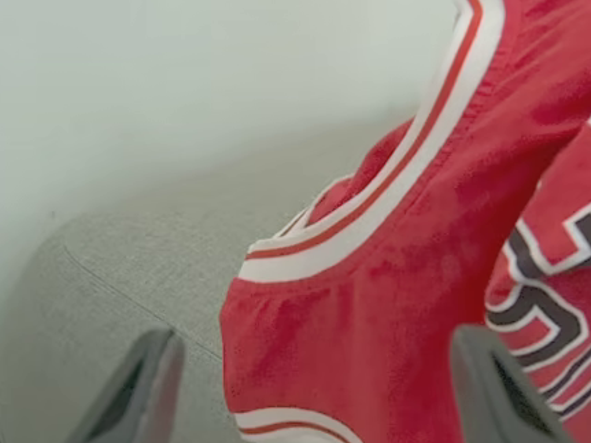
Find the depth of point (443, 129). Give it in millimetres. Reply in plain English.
Approximately 215 millimeters.

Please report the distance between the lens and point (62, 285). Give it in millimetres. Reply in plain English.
Maybe 521 millimeters.

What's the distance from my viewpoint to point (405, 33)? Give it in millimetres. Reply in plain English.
1185 millimeters or so.

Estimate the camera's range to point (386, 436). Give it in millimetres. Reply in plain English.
The depth is 239 millimeters.

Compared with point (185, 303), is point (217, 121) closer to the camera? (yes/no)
No

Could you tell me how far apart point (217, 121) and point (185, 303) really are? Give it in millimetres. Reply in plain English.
My estimate is 410 millimeters.

